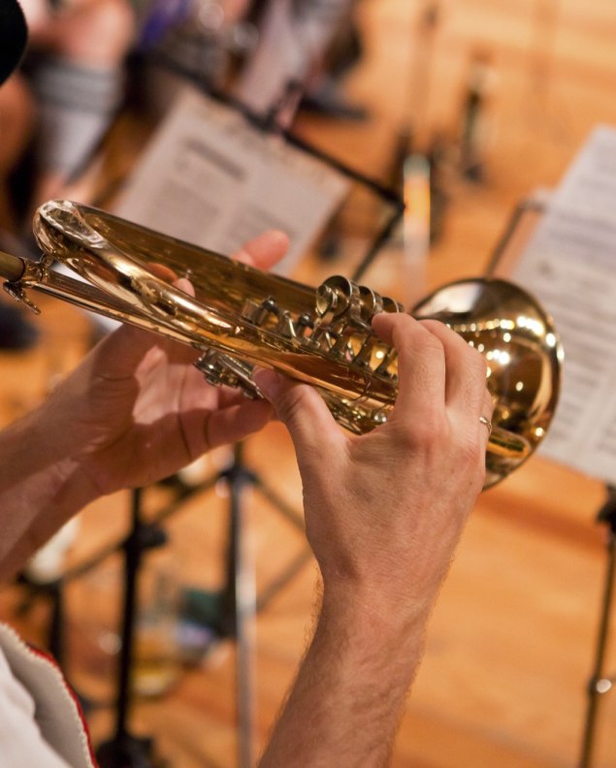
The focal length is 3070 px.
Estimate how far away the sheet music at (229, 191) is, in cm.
214.6
